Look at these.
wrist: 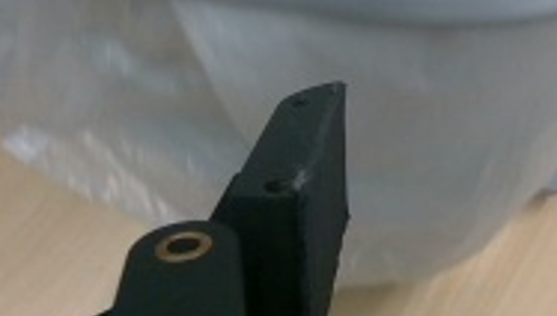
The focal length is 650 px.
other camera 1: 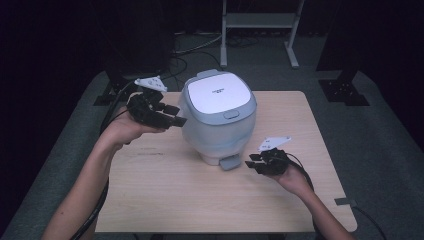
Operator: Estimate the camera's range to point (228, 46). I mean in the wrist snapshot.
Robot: approximately 14.8 centimetres
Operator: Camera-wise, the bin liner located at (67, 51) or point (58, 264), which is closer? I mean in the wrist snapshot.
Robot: the bin liner located at (67, 51)
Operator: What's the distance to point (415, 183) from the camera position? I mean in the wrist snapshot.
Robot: approximately 17.8 centimetres
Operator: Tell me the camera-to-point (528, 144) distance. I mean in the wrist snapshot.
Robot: approximately 17.5 centimetres
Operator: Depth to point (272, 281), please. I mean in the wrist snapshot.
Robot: approximately 7.8 centimetres
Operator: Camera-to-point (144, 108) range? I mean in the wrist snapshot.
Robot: approximately 21.0 centimetres
